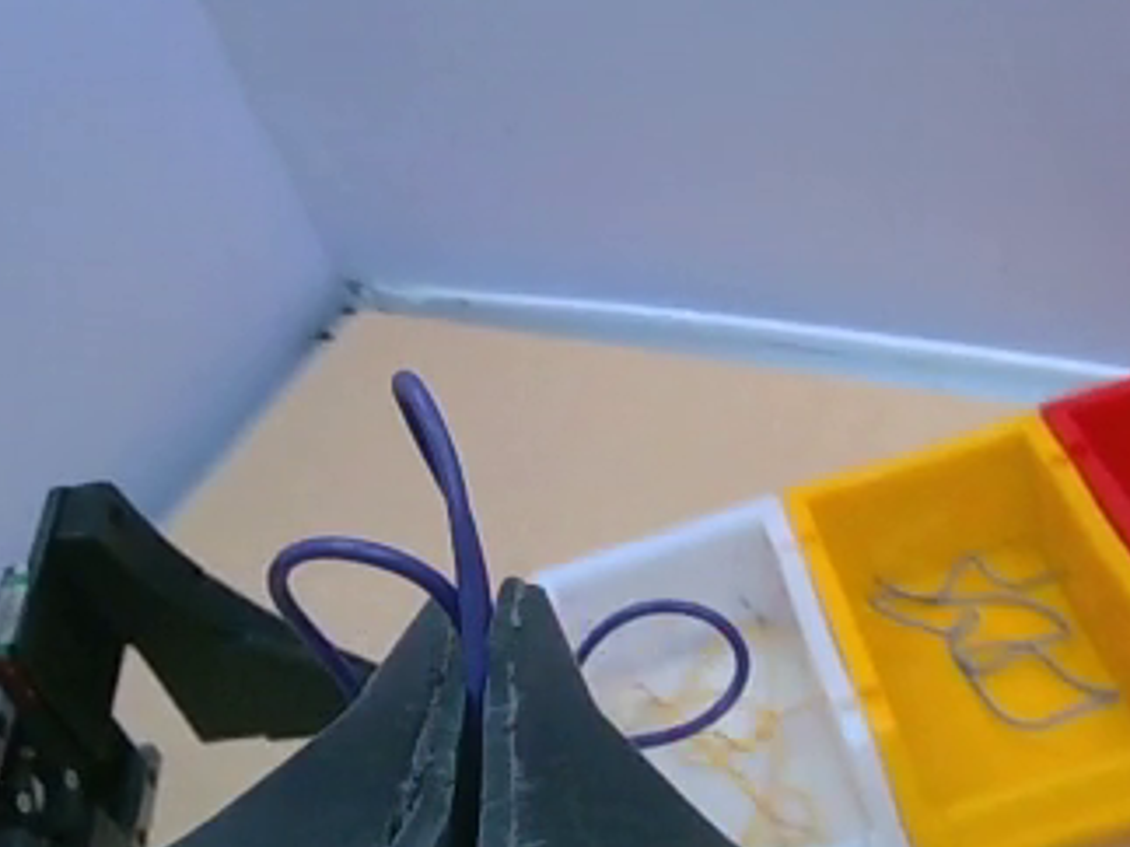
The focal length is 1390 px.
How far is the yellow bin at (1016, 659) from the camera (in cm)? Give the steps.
True size ≈ 17.6 cm
Edge pixels: (941, 450), (1085, 841)
Size in pixels = √((1085 − 941)² + (841 − 450)²) = 417 px
Distance = focal length × true size ÷ size in pixels = 1390 × 17.6 ÷ 417 = 58.7 cm
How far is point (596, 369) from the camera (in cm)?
85.6
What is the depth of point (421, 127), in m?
0.865
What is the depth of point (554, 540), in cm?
76.0
